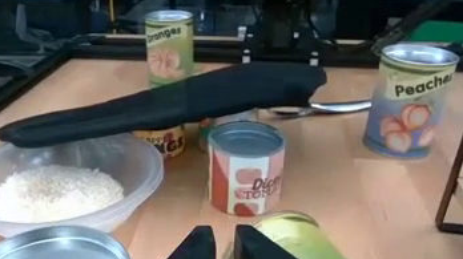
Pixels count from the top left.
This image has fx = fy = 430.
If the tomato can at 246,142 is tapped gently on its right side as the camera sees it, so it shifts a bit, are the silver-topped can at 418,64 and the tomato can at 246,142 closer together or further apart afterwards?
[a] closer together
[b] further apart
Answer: [b] further apart
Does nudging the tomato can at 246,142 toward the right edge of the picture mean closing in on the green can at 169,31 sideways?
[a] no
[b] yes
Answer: [a] no
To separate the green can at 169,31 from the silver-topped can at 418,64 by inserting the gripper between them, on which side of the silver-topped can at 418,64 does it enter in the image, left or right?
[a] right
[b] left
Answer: [b] left
